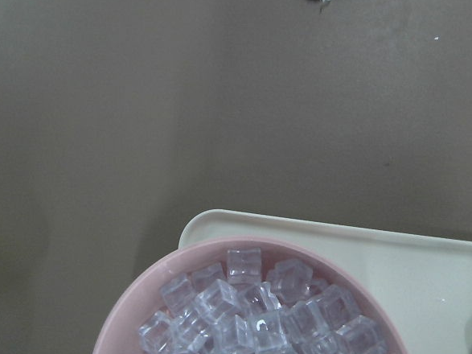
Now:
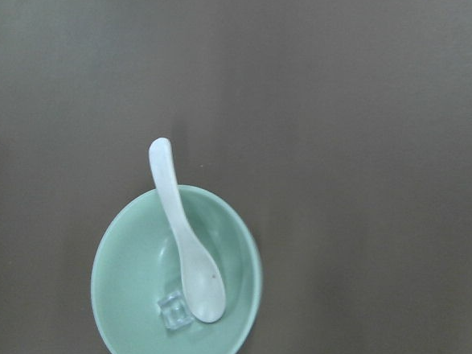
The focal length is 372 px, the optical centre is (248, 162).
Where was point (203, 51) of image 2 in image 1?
out of view
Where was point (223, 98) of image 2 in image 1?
out of view
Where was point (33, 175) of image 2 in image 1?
out of view
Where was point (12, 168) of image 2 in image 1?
out of view
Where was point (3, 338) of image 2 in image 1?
out of view
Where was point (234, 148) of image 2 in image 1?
out of view
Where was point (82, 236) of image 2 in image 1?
out of view
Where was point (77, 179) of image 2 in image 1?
out of view
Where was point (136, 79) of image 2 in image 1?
out of view
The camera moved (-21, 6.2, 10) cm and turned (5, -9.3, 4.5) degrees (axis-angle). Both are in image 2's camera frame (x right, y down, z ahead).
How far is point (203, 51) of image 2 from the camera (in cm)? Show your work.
Match in image 1: out of view, so can't triangulate
Depth ≈ 36.5 cm
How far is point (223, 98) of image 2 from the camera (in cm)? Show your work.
Match in image 1: out of view, so can't triangulate
Depth ≈ 34.6 cm
